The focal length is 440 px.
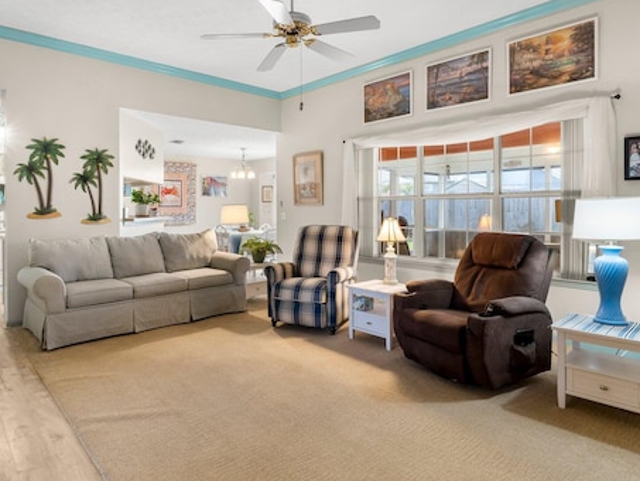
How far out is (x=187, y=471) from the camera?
76.5 inches

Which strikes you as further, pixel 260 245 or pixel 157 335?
pixel 260 245

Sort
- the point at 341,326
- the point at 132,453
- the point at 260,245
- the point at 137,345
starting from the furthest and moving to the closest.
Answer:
the point at 260,245 → the point at 341,326 → the point at 137,345 → the point at 132,453

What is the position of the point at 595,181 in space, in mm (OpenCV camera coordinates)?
(2135, -466, 3532)

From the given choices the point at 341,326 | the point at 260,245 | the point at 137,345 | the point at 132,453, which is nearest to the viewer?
the point at 132,453

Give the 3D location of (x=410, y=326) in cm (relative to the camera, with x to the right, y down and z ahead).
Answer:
(64, 61, 320)

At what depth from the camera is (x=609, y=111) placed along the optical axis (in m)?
3.48

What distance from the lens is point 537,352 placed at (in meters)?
3.02

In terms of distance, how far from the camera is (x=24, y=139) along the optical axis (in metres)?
4.07

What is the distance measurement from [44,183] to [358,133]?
139 inches

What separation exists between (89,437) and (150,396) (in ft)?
1.64

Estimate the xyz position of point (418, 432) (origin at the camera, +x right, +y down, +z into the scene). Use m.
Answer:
(0.50, 0.99, 2.34)

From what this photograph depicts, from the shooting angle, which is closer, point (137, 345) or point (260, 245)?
point (137, 345)

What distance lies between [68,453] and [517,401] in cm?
250

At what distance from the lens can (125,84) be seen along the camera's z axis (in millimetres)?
4715

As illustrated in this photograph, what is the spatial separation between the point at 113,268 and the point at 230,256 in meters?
1.21

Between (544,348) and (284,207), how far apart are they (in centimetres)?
407

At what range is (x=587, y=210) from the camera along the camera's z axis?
275 centimetres

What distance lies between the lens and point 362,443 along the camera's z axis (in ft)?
7.27

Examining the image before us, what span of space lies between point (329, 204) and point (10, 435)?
4237mm

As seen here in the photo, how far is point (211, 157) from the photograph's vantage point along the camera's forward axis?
32.9 feet

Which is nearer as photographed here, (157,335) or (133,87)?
(157,335)

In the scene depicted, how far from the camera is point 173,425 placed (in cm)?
235
